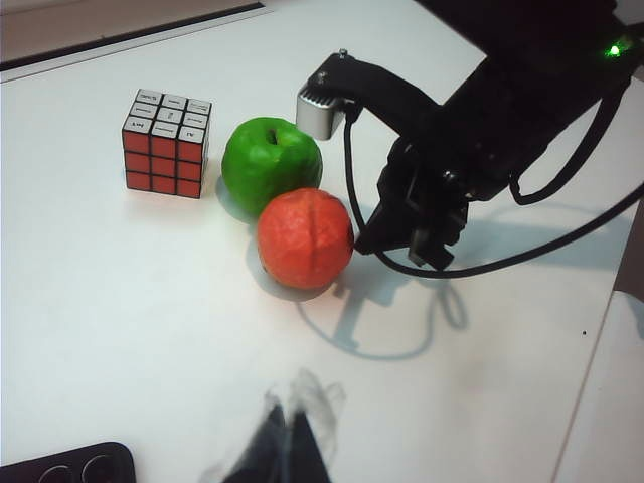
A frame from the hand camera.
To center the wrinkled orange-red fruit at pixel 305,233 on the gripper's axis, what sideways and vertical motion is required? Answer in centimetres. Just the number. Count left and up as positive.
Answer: 0.9, -6.1
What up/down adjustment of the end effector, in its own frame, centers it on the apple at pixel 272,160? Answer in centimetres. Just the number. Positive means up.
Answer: -3.1
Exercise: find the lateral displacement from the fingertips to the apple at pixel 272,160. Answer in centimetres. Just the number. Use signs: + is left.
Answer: 3.6
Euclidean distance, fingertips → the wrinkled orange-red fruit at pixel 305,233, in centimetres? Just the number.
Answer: 20.9
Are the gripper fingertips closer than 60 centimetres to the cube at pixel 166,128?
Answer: Yes.
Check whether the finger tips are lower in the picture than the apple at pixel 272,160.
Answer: Yes.
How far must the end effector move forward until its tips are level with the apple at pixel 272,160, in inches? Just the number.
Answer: 10.2
